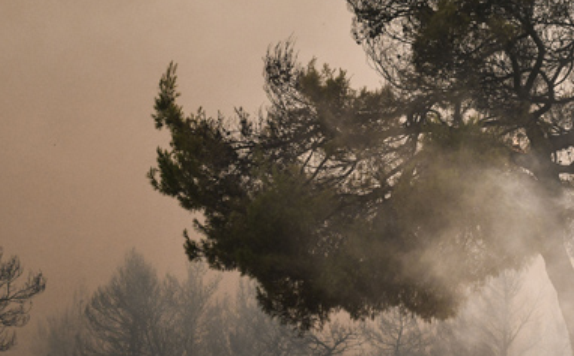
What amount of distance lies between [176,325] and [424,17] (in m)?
41.5

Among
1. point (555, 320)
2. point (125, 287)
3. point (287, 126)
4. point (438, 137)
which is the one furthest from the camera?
point (125, 287)

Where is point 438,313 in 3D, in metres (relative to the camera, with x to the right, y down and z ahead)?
(3.10, 2.78, 19.05)

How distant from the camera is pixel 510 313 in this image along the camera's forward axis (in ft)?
153

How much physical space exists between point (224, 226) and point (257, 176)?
1429mm

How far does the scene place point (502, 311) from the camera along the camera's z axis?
153 feet

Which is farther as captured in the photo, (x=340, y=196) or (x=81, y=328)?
(x=81, y=328)

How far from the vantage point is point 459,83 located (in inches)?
796

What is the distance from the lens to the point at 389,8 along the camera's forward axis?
21613 millimetres

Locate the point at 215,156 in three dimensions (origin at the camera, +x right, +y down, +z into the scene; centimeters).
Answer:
(-164, -47, 2143)

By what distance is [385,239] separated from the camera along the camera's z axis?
730 inches

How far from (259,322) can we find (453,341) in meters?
13.3

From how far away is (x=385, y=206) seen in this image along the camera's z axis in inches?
758

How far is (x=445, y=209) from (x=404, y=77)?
499 centimetres

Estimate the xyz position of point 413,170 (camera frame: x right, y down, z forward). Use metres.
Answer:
(2.50, -0.14, 18.40)

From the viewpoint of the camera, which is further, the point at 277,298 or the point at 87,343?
the point at 87,343

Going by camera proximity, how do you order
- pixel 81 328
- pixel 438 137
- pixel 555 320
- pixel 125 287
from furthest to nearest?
pixel 81 328 → pixel 125 287 → pixel 555 320 → pixel 438 137

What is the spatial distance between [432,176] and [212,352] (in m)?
45.5

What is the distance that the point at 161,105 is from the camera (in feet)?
71.9

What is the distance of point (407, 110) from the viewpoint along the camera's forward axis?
20.8 metres

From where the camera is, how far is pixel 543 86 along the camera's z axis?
20.7m

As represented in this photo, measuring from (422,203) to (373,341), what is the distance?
33.1 m

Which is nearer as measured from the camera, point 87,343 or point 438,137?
point 438,137
